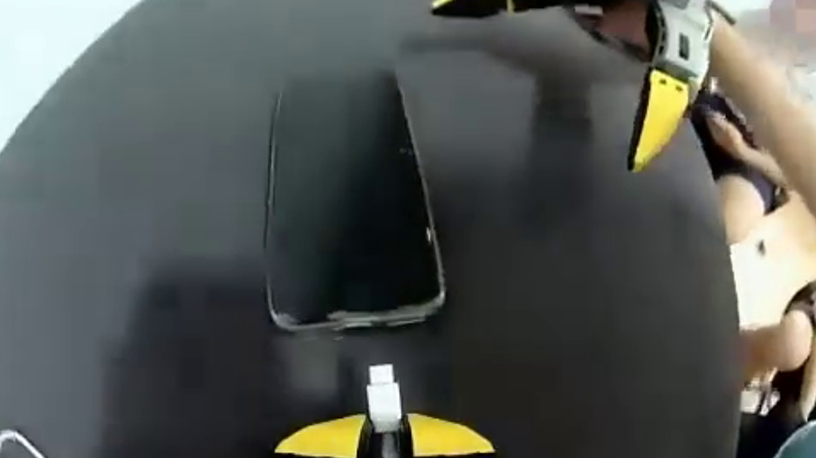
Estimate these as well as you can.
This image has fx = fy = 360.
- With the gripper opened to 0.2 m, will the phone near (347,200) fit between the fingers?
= Yes.
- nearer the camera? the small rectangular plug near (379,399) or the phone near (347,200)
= small rectangular plug
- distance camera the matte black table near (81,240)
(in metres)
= 0.167
